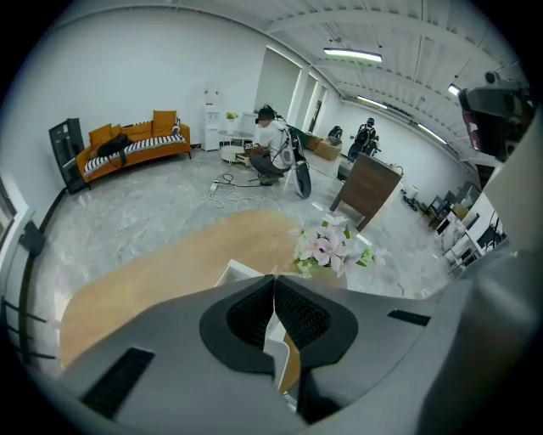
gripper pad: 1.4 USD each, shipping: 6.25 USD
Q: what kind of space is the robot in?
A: It's a large indoor room with white walls and a shiny grey floor, like a workshop or lab.
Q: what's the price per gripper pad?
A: Each gripper pad is 1.4 USD.
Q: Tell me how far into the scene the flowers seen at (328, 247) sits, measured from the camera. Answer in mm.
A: 258 mm
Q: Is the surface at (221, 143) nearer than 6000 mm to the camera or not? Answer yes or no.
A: yes
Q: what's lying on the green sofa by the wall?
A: The sofa is orange, not green, and it has a striped black-and-white cover and something dark lying on it.
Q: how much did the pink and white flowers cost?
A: Can't tell what they cost from a photo.
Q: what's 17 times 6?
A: 102
